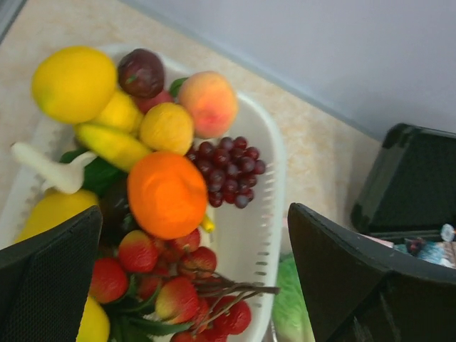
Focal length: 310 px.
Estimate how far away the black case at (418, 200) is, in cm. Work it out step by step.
Actual span ~ 22.6 cm
Edge pixels: (400, 242), (449, 132)
Span in pixels = sqrt((449 - 400)**2 + (242 - 132)**2) = 120 px
Distance from the camera = focal length * actual span / span in pixels = 310 * 22.6 / 120 = 58.4 cm
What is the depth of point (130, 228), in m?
0.29
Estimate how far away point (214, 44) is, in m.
0.62
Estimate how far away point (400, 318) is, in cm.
6.8
